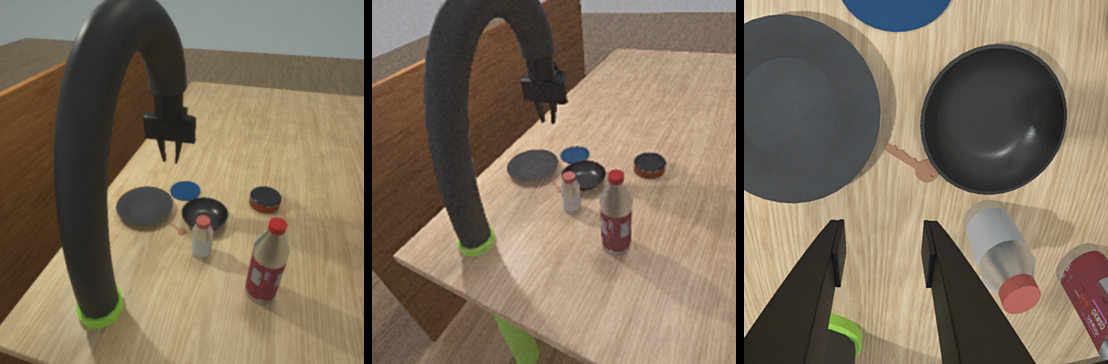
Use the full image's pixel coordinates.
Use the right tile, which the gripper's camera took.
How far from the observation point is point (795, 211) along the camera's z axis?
289 millimetres

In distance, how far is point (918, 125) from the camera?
26.7 cm

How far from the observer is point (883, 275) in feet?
1.104

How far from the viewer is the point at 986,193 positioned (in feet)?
0.881

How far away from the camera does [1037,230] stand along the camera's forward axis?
33.4 cm

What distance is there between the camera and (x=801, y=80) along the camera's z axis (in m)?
0.234

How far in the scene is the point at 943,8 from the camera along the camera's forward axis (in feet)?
0.732

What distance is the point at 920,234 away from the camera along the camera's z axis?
12.48 inches

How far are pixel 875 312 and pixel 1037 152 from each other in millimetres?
254

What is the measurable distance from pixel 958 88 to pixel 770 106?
0.153m

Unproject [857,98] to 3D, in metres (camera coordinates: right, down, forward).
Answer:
(-0.051, -0.064, 0.237)

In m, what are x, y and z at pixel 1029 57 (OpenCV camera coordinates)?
(0.080, -0.092, 0.226)

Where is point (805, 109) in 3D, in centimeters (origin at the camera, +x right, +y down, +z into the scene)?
(-9.7, -5.9, 24.4)

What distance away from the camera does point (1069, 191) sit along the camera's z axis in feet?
1.039
